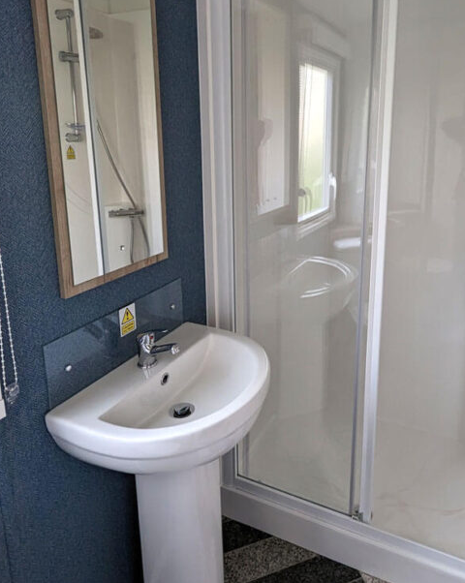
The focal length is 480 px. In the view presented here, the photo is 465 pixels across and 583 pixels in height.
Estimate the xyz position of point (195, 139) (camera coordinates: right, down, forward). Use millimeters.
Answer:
(-132, -556, 1726)

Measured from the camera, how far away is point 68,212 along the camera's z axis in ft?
4.23

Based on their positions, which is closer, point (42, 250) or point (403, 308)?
point (42, 250)

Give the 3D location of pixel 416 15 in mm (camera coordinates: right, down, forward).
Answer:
(794, -1202, 1900)

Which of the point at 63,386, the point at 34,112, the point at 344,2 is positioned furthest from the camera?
the point at 344,2

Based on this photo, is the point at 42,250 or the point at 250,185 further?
the point at 250,185

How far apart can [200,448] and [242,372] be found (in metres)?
0.41

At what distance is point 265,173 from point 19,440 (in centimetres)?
121

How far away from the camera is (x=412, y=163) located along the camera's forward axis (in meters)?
2.14

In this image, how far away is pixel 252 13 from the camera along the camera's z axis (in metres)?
1.67

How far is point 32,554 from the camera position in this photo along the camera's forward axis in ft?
4.47

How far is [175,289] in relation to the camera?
5.75ft

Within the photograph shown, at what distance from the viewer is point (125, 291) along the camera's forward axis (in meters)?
1.54

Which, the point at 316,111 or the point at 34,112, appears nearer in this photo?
the point at 34,112

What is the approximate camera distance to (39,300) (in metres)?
1.27

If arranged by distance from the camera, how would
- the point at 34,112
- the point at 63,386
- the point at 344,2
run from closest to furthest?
1. the point at 34,112
2. the point at 63,386
3. the point at 344,2

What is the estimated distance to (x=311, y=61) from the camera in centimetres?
181

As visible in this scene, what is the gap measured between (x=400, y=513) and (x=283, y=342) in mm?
809

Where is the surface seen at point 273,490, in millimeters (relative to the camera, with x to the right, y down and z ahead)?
(182, 814, 2082)

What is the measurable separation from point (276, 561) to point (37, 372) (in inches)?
50.4

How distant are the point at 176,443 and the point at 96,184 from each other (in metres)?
0.72

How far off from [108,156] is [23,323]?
1.66ft

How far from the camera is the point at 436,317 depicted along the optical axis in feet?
7.53
